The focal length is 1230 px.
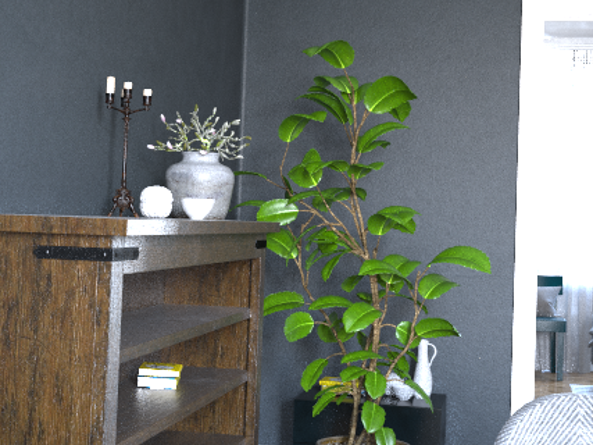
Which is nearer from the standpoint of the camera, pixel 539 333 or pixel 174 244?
pixel 174 244

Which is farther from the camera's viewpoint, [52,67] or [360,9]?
[360,9]

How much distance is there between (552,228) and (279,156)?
4.80 m

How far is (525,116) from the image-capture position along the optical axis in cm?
582

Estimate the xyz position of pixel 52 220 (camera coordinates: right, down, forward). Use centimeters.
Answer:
(-56, -1, 284)

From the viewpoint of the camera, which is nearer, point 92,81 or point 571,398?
point 571,398

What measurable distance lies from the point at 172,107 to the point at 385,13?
1.54 meters

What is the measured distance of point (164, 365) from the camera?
4.20 m

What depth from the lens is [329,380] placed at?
571cm

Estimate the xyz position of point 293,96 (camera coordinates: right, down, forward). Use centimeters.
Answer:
(-1, -62, 605)

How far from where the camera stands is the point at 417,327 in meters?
4.79

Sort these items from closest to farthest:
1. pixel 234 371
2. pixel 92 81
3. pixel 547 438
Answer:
pixel 547 438
pixel 92 81
pixel 234 371

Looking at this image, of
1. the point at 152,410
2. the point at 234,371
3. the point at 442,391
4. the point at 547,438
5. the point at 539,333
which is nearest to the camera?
the point at 547,438

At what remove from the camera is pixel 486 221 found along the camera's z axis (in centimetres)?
588

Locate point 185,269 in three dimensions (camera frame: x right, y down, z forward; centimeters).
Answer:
(-42, 18, 470)

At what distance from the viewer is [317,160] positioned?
4798mm

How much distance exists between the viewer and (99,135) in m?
4.02

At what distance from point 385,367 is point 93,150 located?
8.03ft

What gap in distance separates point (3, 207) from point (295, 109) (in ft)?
9.56

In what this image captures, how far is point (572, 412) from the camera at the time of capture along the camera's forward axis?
2.80 metres

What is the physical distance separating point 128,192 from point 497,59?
261cm

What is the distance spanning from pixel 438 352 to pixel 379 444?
123cm

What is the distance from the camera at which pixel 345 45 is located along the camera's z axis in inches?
191
